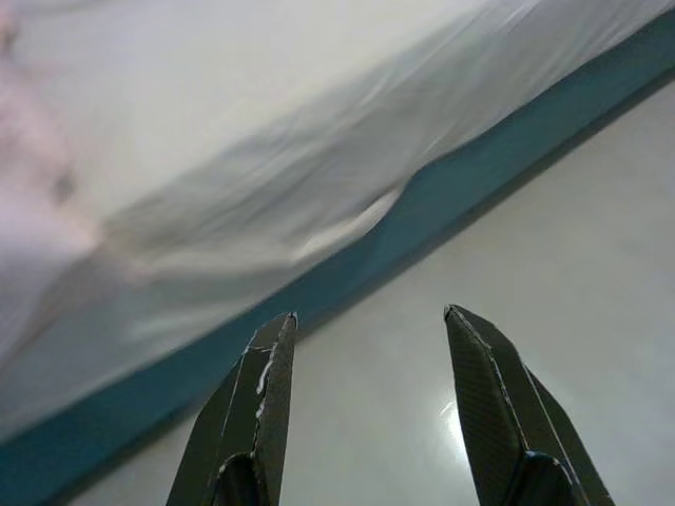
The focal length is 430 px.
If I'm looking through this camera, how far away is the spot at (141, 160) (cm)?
44.0 cm
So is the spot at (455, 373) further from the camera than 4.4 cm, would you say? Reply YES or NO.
YES
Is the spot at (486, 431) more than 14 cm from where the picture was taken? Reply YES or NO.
NO
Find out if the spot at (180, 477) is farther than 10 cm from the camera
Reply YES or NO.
NO
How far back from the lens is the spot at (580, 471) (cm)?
6.4 cm
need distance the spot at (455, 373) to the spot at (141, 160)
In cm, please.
42.3 cm
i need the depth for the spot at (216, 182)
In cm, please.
45.4 cm
